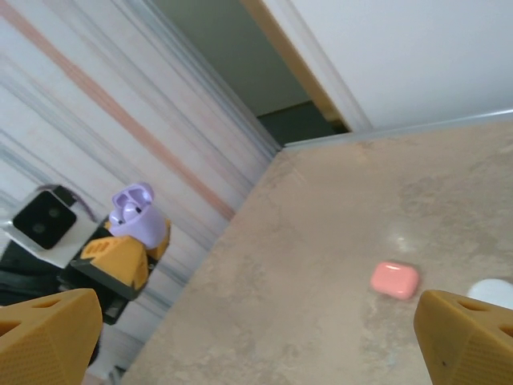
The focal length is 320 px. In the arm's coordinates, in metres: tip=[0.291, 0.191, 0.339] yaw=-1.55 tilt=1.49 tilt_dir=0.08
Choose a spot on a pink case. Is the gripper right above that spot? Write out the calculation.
Pink case: at (396, 280)
Going straight down, the gripper lands: below the image
Gap right in the image ≈ -0.008 m
Gap up in the image ≈ 0.224 m
Image right, in the arm's axes = (cos(yaw), sin(yaw)) = (cos(-1.55), sin(-1.55)) = (0.021, -1.000)
Image up, in the arm's axes = (-sin(yaw), cos(yaw)) = (1.000, 0.021)
Move = gap right * image right + gap up * image up = -0.008 * (0.021, -1.000) + 0.224 * (1.000, 0.021) = (0.224, 0.013) m
Goal = tip + move = (0.291, 0.191) + (0.224, 0.013) = (0.515, 0.204) m
Distance to move = sqrt(0.224^2 + 0.013^2) = 0.224 m
Lined up (within 0.02 m)? 0.224 >= 0.02, so no
